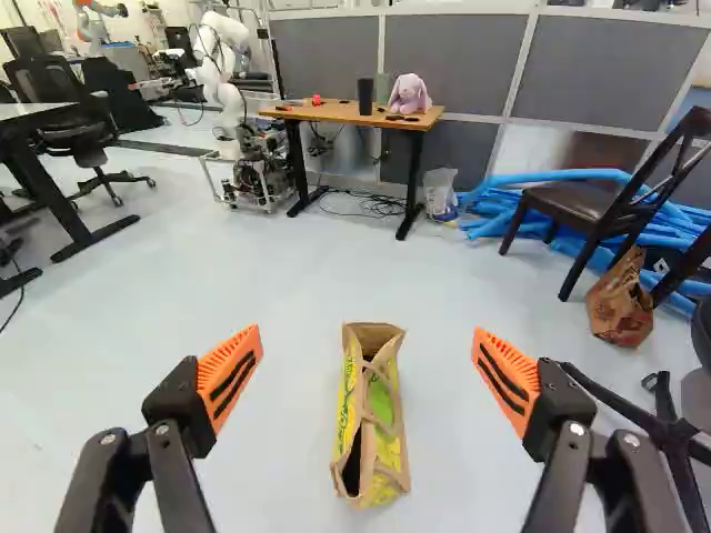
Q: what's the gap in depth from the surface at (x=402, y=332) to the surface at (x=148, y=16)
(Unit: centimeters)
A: 432
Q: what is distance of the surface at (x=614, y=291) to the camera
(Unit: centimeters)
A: 113
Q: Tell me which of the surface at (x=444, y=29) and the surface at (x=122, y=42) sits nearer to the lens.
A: surface at (x=444, y=29)
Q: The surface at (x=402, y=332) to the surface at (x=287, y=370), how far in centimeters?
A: 54
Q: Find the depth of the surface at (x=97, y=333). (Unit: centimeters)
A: 121
